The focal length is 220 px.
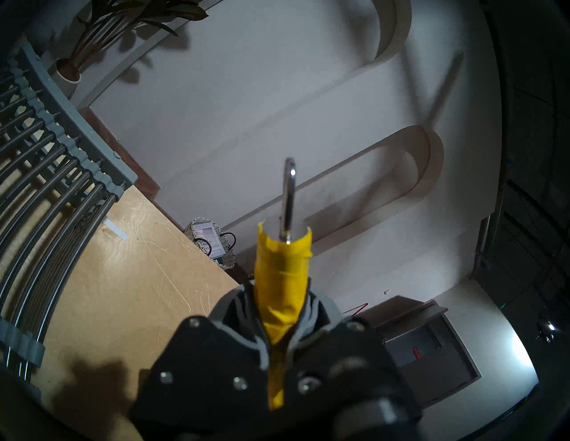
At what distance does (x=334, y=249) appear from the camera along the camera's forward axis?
2.102 m

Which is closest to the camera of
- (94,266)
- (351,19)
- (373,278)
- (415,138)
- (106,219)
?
(94,266)

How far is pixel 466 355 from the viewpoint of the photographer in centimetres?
269.1

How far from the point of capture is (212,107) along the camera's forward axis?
55.54 inches

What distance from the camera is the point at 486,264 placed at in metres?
3.006

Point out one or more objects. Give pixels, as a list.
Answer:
- yellow handle [283, 277]

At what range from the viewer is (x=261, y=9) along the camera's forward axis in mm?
1115

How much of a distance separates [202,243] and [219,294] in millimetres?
916

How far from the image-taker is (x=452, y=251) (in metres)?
2.868

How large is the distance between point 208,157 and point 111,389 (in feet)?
4.929

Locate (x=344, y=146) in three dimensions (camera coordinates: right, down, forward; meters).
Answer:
(0.462, -0.522, 1.523)

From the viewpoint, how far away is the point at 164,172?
5.272 ft

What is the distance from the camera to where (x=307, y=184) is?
1871 mm

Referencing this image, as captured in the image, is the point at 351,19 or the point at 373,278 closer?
the point at 351,19

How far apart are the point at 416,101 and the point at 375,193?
0.881m

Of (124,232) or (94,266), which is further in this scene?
(124,232)

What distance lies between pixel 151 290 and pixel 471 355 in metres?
4.461

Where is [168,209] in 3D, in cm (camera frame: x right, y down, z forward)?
(-85.7, -6.9, 161.4)
